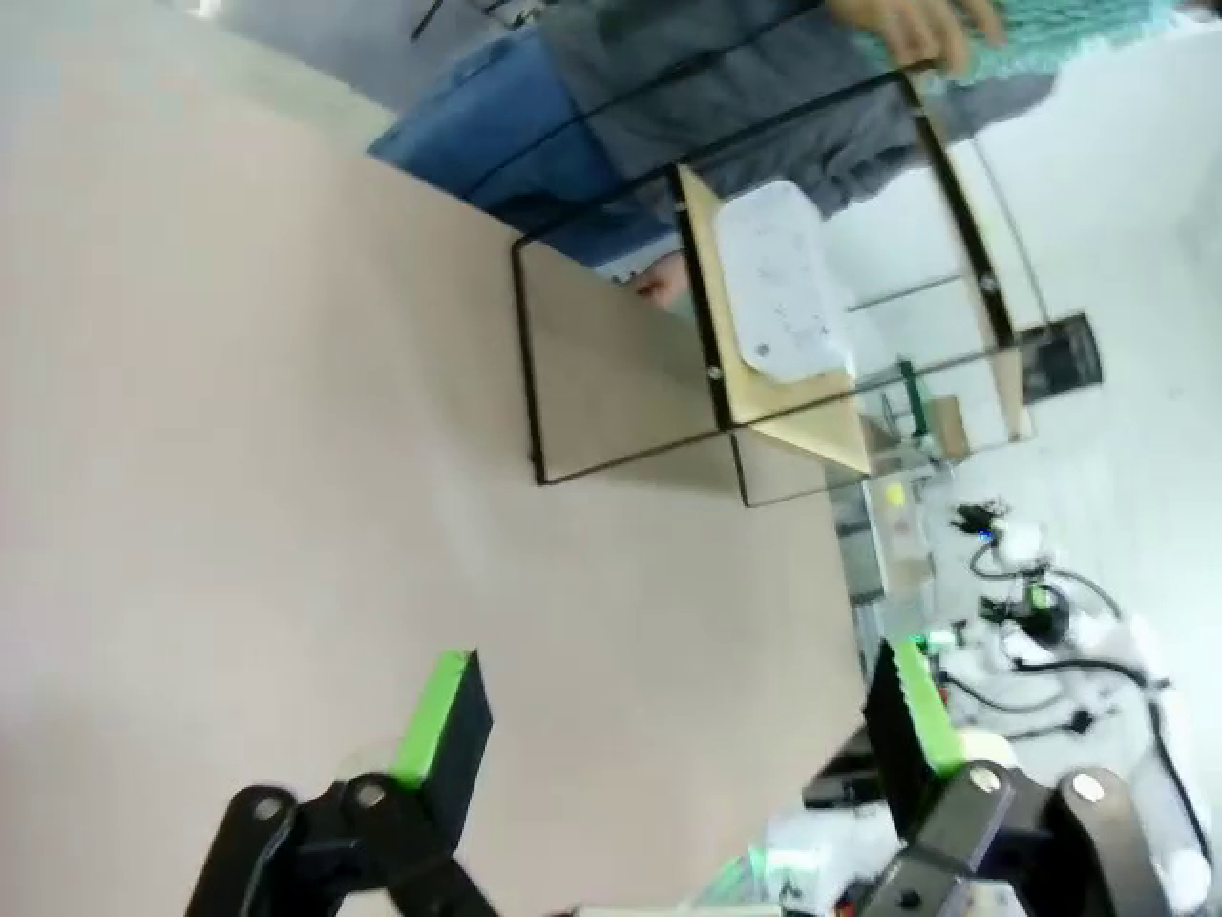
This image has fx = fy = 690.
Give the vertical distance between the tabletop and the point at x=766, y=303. It's 18.9 cm up.
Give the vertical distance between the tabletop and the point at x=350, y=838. It's 21.8 cm up.
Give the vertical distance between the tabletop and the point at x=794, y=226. Its height is 22.2 cm.
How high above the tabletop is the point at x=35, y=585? It's 0.0 cm up.
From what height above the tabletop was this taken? The camera is at 31.3 cm.
